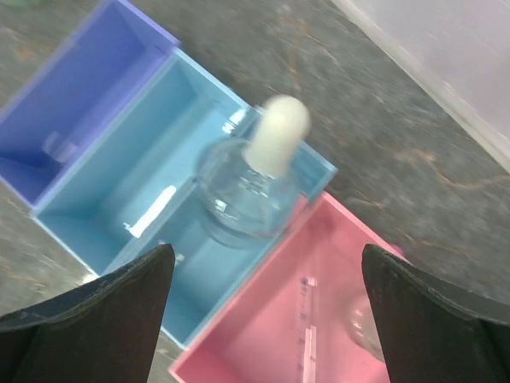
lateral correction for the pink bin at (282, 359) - right
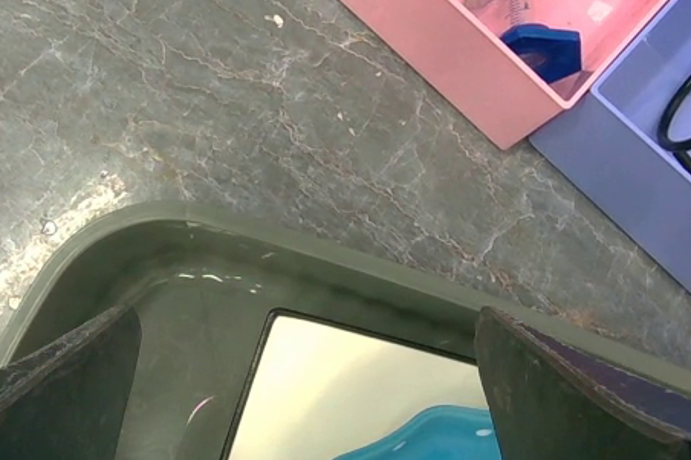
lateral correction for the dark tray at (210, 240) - left
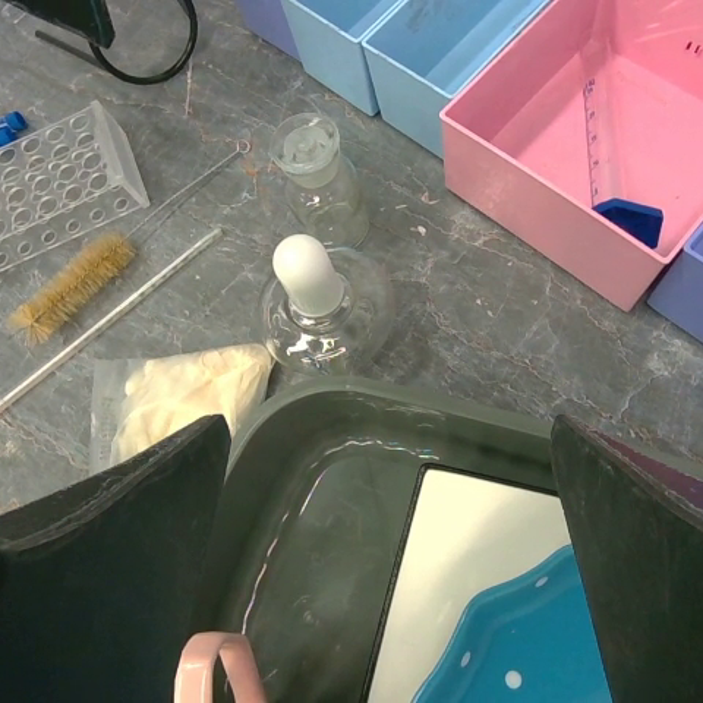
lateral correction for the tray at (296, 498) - left
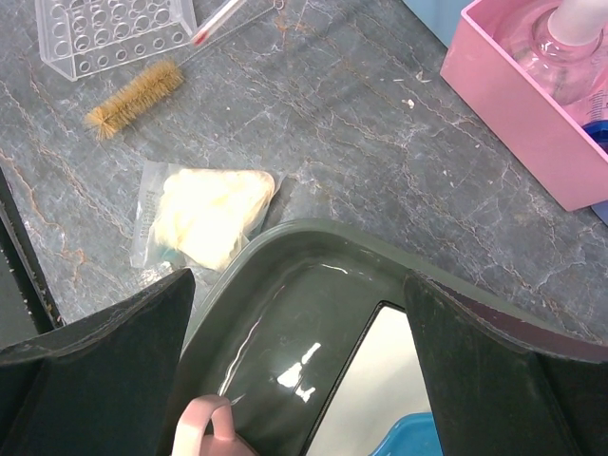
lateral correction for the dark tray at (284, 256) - left
